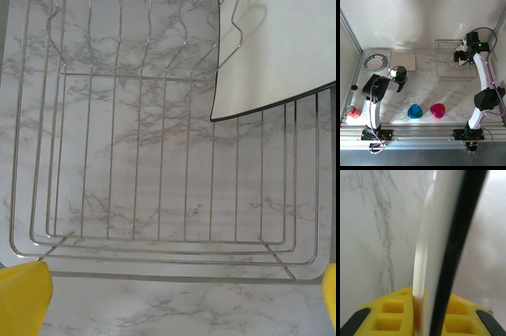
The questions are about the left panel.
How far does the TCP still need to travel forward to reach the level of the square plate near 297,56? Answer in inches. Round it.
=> 7 in ahead.
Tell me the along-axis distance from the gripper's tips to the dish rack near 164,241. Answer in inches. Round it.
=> 8 in or so.
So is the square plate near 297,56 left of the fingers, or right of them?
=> The answer is right.
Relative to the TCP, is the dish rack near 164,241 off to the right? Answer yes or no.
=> no
